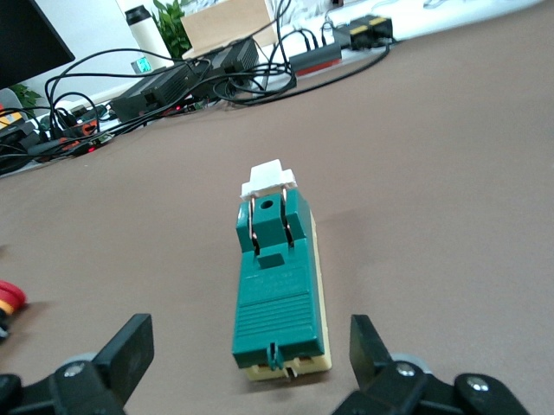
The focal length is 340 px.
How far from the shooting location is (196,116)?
605mm

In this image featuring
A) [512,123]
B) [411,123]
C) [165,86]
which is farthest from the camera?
[165,86]

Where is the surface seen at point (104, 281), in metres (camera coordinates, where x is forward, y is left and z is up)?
(0.292, 0.153, -0.062)

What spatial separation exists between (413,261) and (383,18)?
2.044ft

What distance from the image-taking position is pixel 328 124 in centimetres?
39.8

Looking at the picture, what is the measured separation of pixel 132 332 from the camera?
0.129m

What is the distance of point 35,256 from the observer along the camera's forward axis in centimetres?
37.1

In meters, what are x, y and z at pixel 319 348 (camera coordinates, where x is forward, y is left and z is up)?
(0.156, -0.019, -0.064)

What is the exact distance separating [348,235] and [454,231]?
0.224 feet

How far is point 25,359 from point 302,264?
22.3 centimetres

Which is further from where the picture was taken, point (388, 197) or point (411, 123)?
point (411, 123)

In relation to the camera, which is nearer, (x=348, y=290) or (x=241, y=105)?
(x=348, y=290)

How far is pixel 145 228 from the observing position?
0.342 metres

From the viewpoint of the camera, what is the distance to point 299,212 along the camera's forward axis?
207 millimetres

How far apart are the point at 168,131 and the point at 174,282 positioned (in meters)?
0.395

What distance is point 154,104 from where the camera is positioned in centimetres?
69.1

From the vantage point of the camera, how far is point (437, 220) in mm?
224

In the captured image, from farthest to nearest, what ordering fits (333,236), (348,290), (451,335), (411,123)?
1. (411,123)
2. (333,236)
3. (348,290)
4. (451,335)

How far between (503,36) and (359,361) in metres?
0.503

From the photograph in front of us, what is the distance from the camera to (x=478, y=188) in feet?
0.771

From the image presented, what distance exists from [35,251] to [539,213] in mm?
475

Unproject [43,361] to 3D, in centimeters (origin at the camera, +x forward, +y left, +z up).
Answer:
(23.7, 16.8, -10.8)
